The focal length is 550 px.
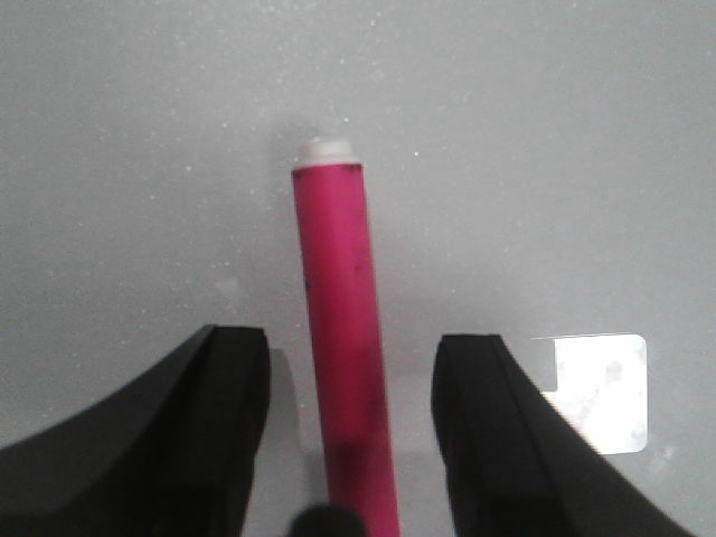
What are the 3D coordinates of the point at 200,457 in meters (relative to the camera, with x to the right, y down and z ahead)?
(-0.022, 0.030, 0.077)

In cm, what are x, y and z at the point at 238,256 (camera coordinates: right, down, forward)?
(-2.9, 0.3, 13.3)

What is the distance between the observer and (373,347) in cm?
12.2

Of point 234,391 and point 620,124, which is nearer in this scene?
point 234,391

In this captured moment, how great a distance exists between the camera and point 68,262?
0.132 metres

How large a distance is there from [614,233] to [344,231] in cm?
6.8

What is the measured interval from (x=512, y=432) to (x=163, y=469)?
0.165 ft

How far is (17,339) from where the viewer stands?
0.436 ft

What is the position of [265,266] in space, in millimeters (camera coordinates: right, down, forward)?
(-23, 6, 134)

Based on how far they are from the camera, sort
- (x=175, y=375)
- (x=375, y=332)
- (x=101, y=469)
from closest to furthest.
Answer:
(x=101, y=469) < (x=175, y=375) < (x=375, y=332)

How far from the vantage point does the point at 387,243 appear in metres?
0.134

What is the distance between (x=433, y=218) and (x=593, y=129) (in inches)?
1.75

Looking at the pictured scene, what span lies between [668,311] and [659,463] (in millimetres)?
39

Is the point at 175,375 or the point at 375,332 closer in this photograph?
the point at 175,375

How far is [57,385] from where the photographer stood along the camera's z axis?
134mm

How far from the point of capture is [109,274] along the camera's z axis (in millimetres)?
133

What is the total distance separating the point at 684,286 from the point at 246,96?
0.117 metres

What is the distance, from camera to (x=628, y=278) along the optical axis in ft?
0.448

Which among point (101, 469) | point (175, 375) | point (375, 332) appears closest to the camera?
point (101, 469)

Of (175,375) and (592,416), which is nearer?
(175,375)

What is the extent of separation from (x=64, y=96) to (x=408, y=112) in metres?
0.081

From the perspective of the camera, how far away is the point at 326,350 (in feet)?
0.396

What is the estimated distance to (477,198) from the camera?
13.4 centimetres
